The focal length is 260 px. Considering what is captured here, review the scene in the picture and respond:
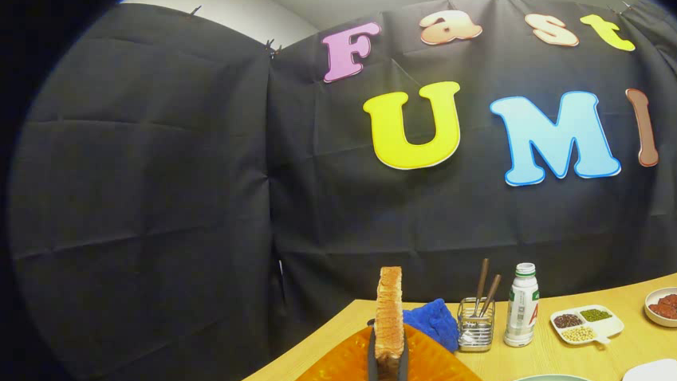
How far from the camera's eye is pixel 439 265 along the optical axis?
675 millimetres

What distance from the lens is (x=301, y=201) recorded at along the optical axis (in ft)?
3.094

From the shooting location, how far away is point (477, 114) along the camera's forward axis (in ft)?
2.121

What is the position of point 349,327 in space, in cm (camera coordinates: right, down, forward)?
(1.4, 39.8, 58.4)

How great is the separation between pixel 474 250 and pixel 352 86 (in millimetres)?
745

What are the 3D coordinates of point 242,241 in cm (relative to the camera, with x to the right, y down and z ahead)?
(-35.7, 20.0, 89.7)

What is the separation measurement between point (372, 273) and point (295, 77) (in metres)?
0.944

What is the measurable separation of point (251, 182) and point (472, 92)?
2.757 ft

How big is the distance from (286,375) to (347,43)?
1.220m

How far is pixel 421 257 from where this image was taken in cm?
70.7

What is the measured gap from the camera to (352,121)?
0.857m

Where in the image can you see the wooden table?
(637, 349)

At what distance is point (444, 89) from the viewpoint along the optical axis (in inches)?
27.57

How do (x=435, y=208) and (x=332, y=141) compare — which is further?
(x=332, y=141)

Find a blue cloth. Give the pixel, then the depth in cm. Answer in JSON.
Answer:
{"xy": [434, 322], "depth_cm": 43.3}

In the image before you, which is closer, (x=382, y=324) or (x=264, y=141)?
(x=382, y=324)

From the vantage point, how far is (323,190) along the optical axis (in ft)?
2.932

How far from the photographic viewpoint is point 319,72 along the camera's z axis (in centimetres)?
96.0

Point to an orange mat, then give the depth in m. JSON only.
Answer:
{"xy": [430, 374], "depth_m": 0.072}

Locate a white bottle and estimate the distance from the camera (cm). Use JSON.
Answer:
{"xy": [522, 315], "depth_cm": 33.8}

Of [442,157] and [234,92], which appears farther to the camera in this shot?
[234,92]
